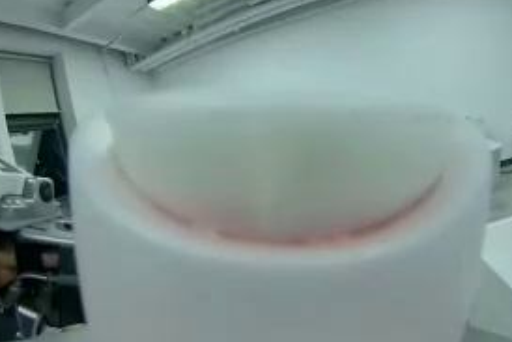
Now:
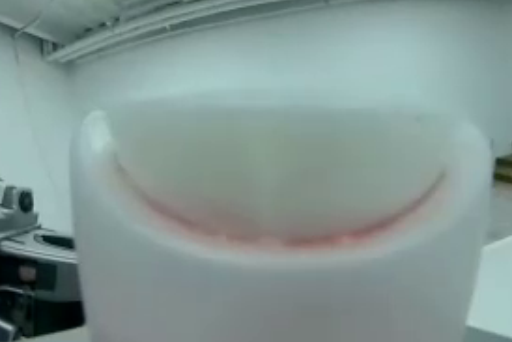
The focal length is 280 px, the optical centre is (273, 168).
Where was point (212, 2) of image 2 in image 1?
[275, 3]
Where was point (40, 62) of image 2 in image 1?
[125, 72]
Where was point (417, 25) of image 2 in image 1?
[477, 1]
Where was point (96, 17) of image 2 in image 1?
[172, 28]
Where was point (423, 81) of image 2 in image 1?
[488, 57]
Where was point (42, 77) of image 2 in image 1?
[129, 85]
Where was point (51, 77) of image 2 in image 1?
[137, 85]
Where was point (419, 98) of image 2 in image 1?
[486, 75]
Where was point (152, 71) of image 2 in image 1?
[226, 72]
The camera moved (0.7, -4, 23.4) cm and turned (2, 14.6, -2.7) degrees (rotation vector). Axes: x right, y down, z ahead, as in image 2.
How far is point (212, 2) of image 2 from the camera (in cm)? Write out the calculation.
In image 1: (275, 3)
Lens distortion: too large to triangulate
Estimated depth ≈ 261.5 cm
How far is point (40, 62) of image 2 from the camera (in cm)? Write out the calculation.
In image 1: (125, 72)
Lens distortion: too large to triangulate
Estimated depth ≈ 257.6 cm
